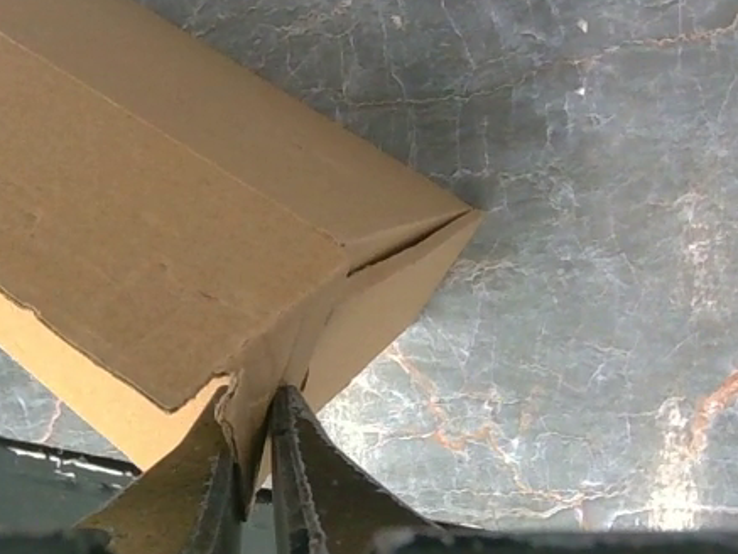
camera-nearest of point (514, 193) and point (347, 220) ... point (347, 220)
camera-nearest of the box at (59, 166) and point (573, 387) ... the box at (59, 166)
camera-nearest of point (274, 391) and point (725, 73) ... point (274, 391)
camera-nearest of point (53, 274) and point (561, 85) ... point (53, 274)
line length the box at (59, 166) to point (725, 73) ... 10 inches
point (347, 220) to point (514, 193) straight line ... 7 inches
